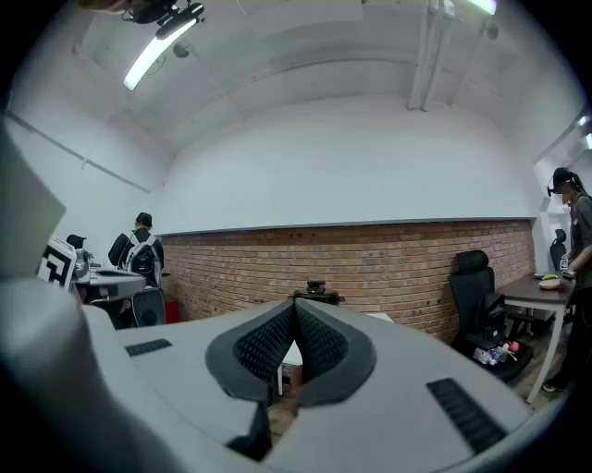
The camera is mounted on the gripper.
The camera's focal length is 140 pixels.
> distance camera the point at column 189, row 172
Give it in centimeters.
177.2
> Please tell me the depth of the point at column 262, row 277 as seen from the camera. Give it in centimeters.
118.2
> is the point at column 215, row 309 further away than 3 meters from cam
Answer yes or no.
No
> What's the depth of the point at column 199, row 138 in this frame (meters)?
2.005
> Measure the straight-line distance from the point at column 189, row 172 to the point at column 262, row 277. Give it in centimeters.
200.4
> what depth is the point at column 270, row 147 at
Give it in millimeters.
1356
